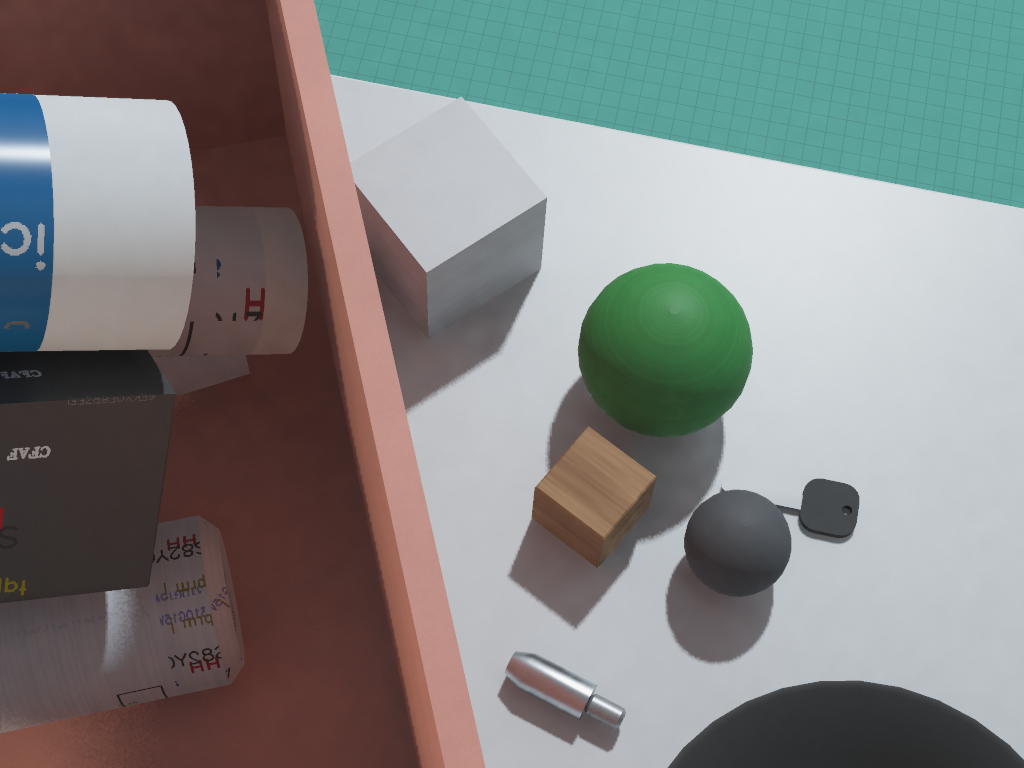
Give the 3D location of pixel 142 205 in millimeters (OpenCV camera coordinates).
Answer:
(-105, -51, 517)

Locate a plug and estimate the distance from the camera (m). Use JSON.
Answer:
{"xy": [561, 688], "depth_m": 0.660}

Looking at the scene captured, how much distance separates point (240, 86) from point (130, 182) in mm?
223

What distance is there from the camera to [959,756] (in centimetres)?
65.2

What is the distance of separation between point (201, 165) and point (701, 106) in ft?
2.906

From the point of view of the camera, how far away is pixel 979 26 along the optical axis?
162.8 cm

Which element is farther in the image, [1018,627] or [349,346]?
[1018,627]

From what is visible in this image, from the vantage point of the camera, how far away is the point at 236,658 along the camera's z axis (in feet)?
2.081

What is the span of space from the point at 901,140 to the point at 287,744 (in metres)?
1.062

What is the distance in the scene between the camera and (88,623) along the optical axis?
61.5 centimetres

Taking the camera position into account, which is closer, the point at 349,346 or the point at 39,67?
the point at 349,346

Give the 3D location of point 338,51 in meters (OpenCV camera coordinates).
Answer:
(-0.152, -0.292, 1.598)

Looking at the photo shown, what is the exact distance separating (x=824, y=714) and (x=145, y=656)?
242 mm

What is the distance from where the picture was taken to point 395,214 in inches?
27.27

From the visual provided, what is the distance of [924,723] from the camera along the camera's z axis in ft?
2.148

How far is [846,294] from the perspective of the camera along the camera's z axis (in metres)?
0.748

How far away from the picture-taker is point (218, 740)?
25.96 inches

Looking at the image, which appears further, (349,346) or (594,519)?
(594,519)
